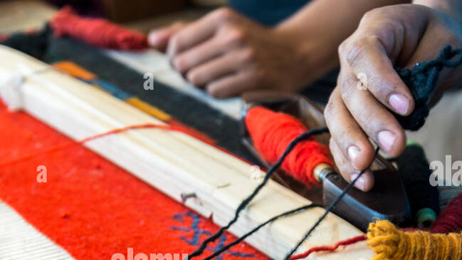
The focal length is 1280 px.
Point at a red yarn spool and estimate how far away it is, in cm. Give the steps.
Pixel: (97, 32)
Edges: (50, 20), (149, 45)
Apparent size = √((149 - 50)² + (45 - 20)²) = 102 px
True size ≈ 9.4 cm
Depth = focal length · true size / apparent size = 1280 · 9.4 / 102 = 118.0 cm
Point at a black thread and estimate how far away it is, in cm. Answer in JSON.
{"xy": [235, 216], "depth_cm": 80.0}
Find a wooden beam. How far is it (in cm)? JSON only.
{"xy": [169, 162], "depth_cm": 86.6}
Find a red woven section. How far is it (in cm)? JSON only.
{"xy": [69, 186], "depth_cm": 89.3}
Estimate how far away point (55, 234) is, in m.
0.825
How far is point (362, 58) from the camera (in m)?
0.786
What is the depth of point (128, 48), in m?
1.153
